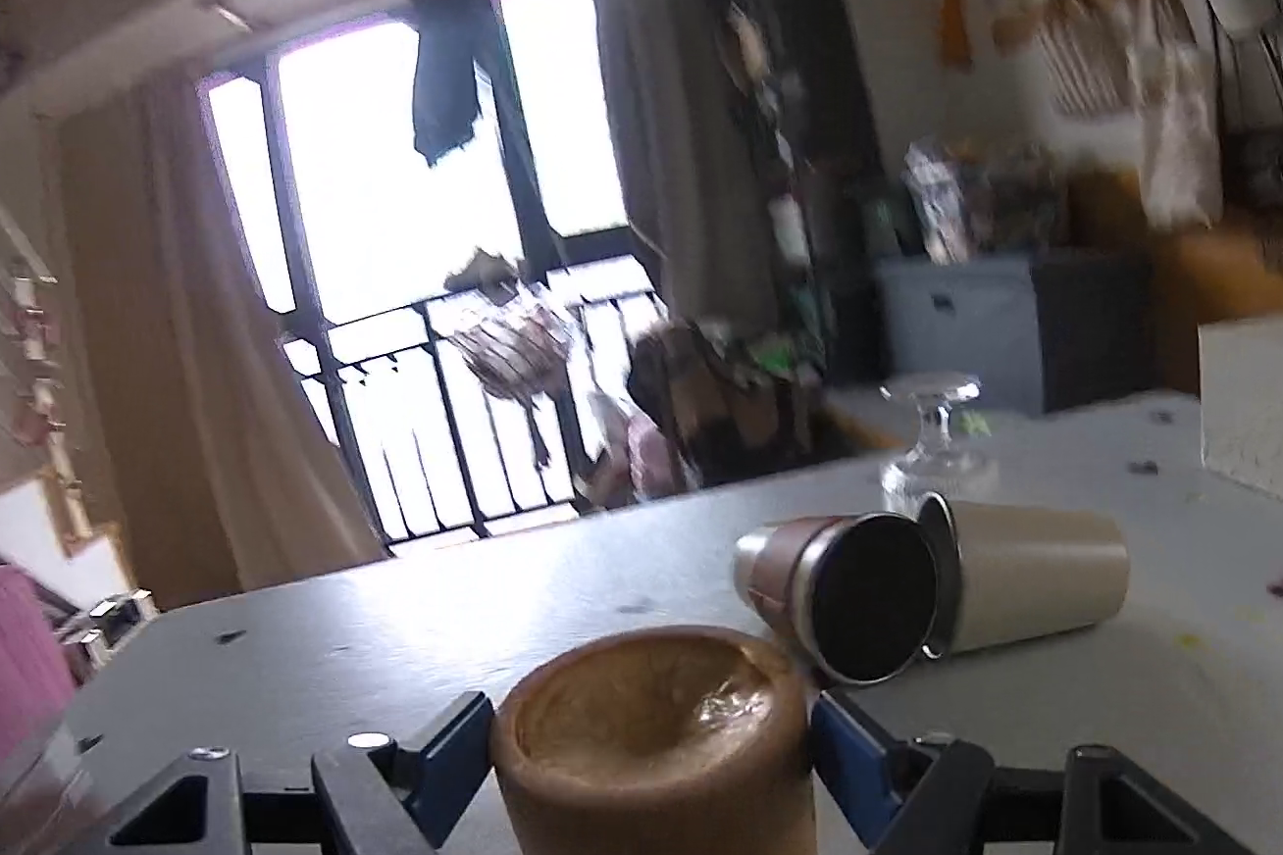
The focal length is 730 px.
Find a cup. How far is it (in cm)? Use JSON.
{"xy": [624, 809], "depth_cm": 11.2}
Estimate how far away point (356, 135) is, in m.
2.217
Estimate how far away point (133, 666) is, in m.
0.527
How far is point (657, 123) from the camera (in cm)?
215.3
